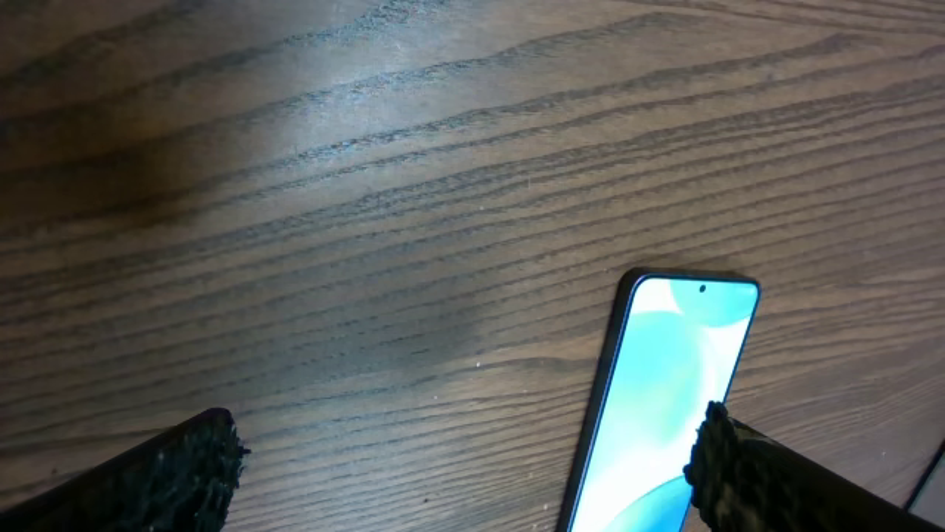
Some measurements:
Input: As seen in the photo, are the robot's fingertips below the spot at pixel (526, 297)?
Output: yes
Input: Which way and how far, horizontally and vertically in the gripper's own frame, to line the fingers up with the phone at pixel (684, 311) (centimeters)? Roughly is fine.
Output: 9 cm right, 3 cm down
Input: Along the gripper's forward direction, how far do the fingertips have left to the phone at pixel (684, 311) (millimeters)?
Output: roughly 102 mm
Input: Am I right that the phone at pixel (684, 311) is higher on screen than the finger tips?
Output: yes
